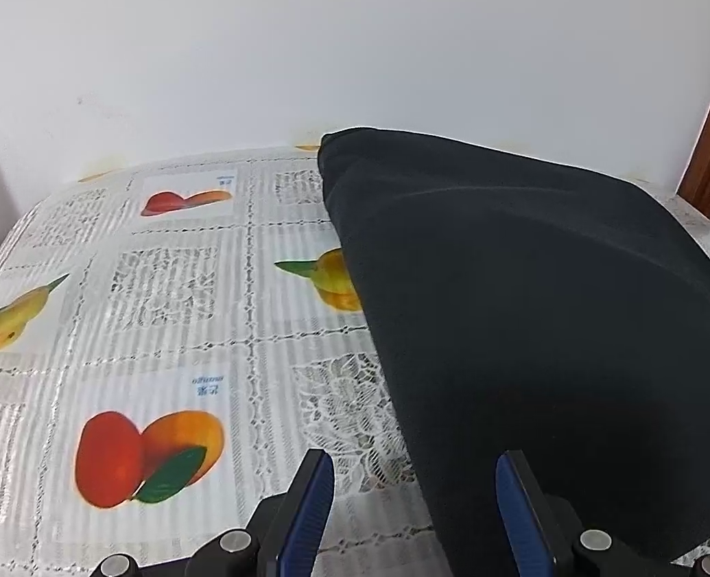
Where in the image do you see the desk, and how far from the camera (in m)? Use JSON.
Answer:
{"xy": [161, 357], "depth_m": 0.215}

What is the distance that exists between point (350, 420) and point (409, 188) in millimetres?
152

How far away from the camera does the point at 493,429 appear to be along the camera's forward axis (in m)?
0.139

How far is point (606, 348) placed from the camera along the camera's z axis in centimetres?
15.7

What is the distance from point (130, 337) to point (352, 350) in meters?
0.134

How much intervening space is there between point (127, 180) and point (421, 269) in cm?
34.1

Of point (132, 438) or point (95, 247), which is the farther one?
point (95, 247)

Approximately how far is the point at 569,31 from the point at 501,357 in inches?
18.01

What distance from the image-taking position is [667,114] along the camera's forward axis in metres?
0.467

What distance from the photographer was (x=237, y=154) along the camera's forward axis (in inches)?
16.70

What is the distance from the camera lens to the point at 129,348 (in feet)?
0.719

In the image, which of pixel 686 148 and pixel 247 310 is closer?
pixel 247 310

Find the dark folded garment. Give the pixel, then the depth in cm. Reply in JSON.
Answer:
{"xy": [545, 315], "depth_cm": 17.2}

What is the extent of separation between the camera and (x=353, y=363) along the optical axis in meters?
0.218

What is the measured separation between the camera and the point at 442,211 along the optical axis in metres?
0.232

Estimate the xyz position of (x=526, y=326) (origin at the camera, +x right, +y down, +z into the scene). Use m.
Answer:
(0.073, 0.015, 0.169)

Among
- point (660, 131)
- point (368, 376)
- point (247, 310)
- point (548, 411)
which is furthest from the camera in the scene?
point (660, 131)

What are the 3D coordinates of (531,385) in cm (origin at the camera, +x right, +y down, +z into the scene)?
(6.9, 3.7, 14.9)

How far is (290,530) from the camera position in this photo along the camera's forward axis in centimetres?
7.6
